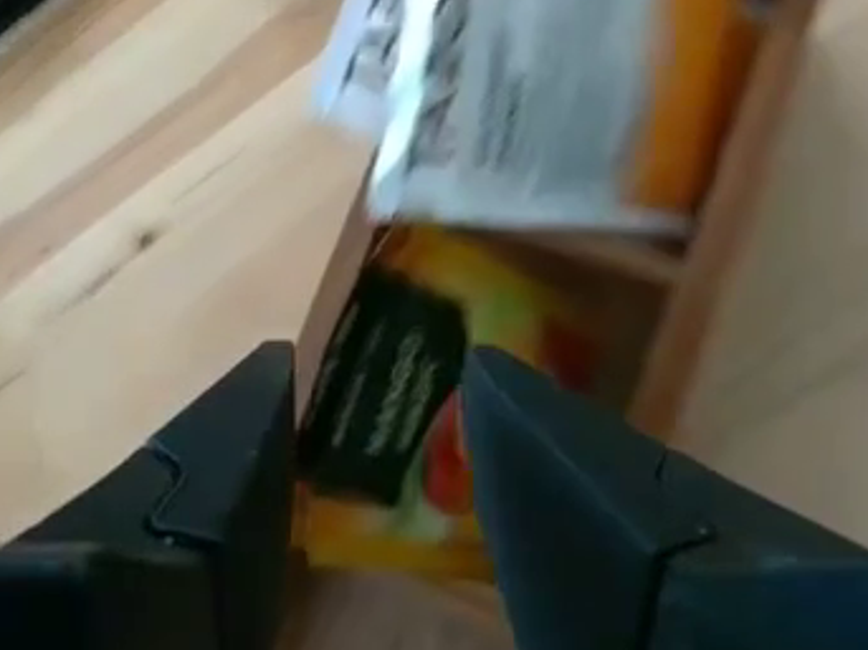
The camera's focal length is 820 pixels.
**Question:** A point one quarter of the way from the white-and-orange sachet at [540, 46] toward the small dark sachet at [380, 390] lies on which side of the white-and-orange sachet at [540, 46], left or right?
(a) left (b) right
**Answer:** a

**Question:** Seen from the camera, does reaching the white-and-orange sachet at [540, 46] from its left put the hand between the small dark sachet at [380, 390] and the white-and-orange sachet at [540, 46]?
(a) yes (b) no
**Answer:** a

